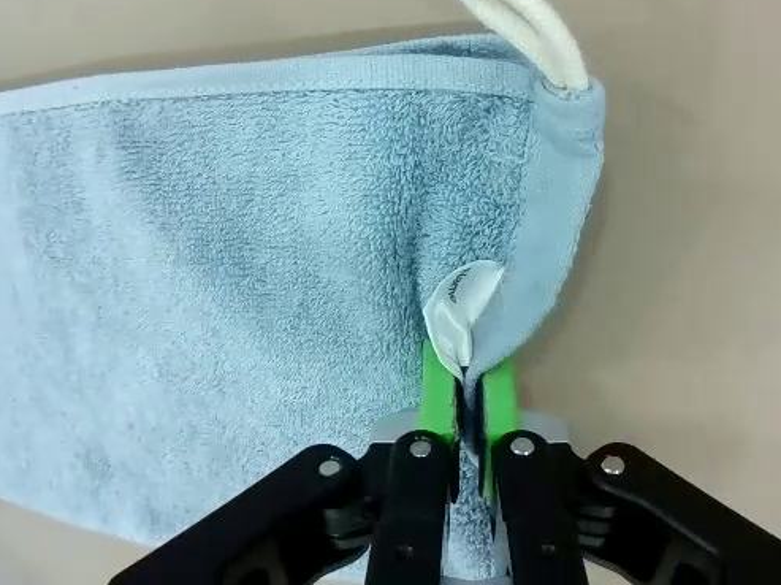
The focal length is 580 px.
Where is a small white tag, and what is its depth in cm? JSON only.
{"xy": [464, 300], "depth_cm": 13.0}
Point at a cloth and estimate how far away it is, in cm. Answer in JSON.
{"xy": [217, 267], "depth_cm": 14.3}
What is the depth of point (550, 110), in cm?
11.8
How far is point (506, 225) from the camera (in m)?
0.13
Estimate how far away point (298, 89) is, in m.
0.14
